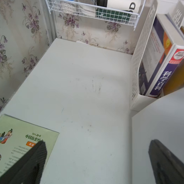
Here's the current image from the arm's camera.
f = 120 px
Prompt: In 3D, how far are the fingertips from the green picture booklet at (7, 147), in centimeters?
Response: 36.1 centimeters

